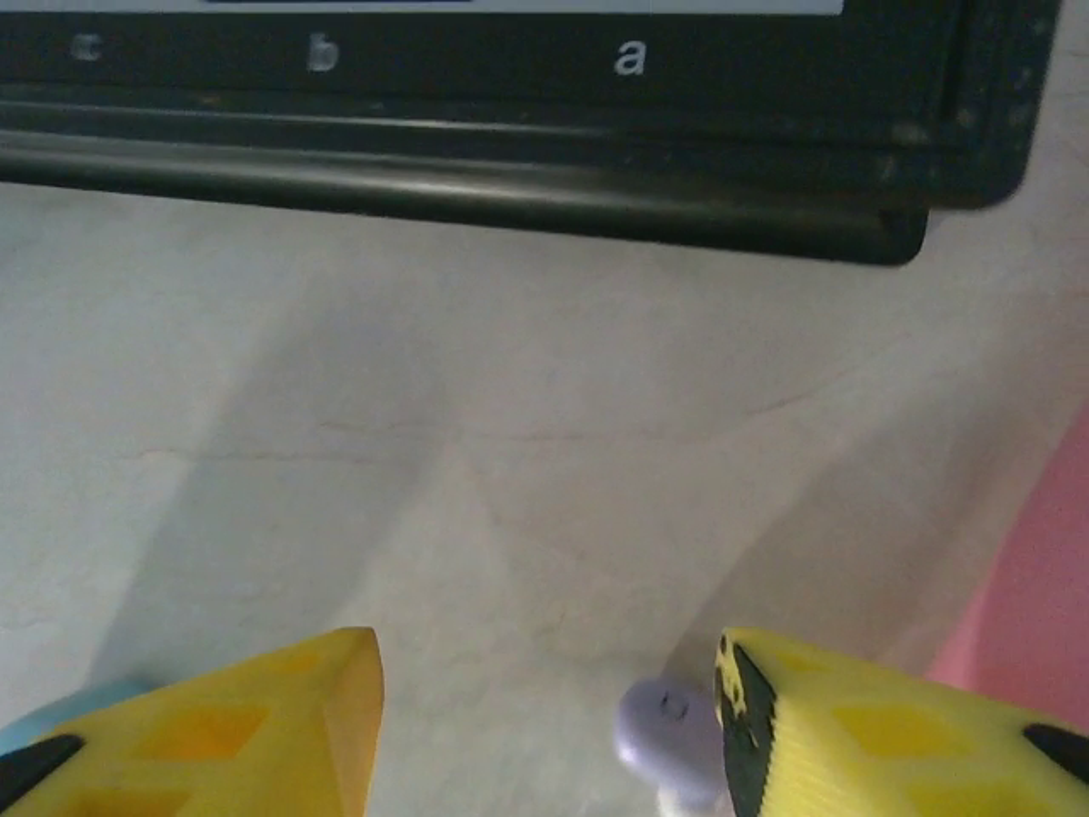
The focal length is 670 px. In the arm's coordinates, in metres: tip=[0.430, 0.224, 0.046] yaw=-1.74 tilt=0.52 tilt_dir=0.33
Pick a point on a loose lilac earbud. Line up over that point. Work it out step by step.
Loose lilac earbud: pixel (661, 724)
Spot straight below the gripper: (588, 603)
Gap right in the image ≈ 0.015 m
Gap up in the image ≈ -0.015 m
Image right, in the arm's axes = (cos(yaw), sin(yaw)) = (cos(-1.74), sin(-1.74)) = (-0.168, -0.986)
Image up, in the arm's axes = (-sin(yaw), cos(yaw)) = (0.986, -0.168)
Move = gap right * image right + gap up * image up = 0.015 * (-0.168, -0.986) + (-0.015) * (0.986, -0.168) = (-0.017, -0.012) m
Goal = tip + move = (0.430, 0.224) + (-0.017, -0.012) = (0.413, 0.212) m
Distance to move = sqrt((-0.017)^2 + (-0.012)^2) = 0.021 m
Already lined up (within 0.02 m)? 0.021 >= 0.02, so no
